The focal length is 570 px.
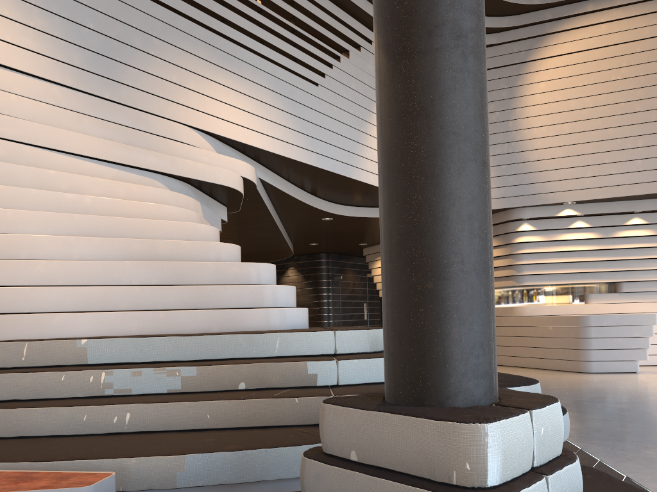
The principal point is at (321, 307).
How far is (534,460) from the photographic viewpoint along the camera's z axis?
5.43ft

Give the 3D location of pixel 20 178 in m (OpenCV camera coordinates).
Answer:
(-2.16, -0.92, 4.05)

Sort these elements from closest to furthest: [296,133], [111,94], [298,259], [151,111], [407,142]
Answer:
1. [407,142]
2. [111,94]
3. [151,111]
4. [296,133]
5. [298,259]

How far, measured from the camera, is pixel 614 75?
28.4 ft

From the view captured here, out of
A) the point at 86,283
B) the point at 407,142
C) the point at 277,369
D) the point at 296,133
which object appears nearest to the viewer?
the point at 407,142

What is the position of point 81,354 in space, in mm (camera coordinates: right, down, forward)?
(-1503, 297, 3530)

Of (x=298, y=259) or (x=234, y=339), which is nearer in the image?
(x=234, y=339)

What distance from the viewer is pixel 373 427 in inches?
67.6

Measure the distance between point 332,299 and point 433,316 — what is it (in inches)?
523

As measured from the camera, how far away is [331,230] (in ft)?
36.6

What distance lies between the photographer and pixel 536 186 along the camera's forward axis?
29.9ft

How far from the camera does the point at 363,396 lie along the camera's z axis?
2.03m

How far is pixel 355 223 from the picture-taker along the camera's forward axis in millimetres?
10471

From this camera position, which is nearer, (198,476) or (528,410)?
(528,410)

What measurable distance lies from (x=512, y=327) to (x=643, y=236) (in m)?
2.57

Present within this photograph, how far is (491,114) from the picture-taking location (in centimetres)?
939

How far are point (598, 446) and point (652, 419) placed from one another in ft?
4.31

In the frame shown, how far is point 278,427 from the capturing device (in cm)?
324

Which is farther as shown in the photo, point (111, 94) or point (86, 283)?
point (111, 94)

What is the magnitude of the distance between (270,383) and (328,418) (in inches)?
66.2

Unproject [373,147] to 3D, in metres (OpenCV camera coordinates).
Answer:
(0.75, -2.33, 8.21)

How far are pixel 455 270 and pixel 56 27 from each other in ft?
13.7

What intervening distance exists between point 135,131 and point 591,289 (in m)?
8.27
